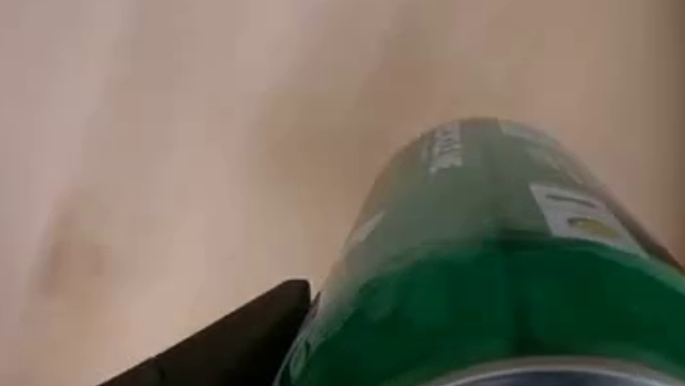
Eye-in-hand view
Operator: Depth estimate for the spot at <631, 22>, please. Report lengths in cm.
Robot: 20.0 cm
Operator: Checking: how far is the spot at <620, 280> from my camera right now in cm?
Robot: 6.4 cm
Operator: Tell me how far into the scene the green can at <514, 348> sits, measured from the camera. Report lengths in cm.
Robot: 5.8 cm
Operator: between the spot at <367, 350> and the spot at <234, 165> which is further from camera
Robot: the spot at <234, 165>
Operator: Depth of the spot at <608, 282> from the viewer in cm?
Robot: 6.3 cm
Operator: From the camera, how far is the spot at <520, 35> in cm?
Robot: 20.3 cm
Operator: Estimate how far from the lens the spot at <174, 315> is. Report lengths in cm.
Robot: 22.9 cm
